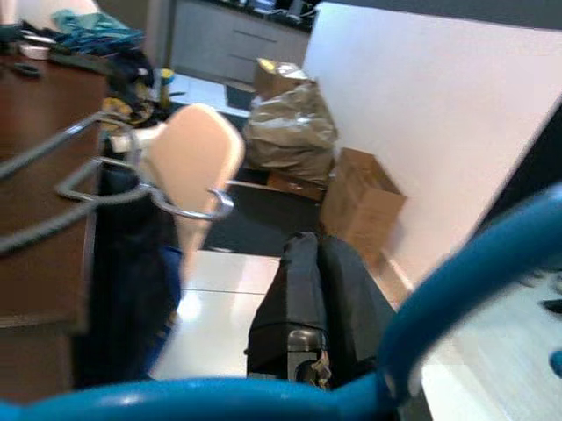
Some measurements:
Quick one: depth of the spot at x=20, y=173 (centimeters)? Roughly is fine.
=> 34
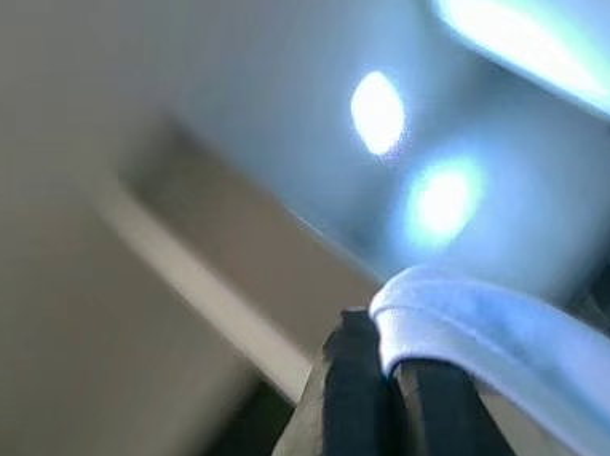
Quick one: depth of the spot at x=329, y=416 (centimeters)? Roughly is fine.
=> 7
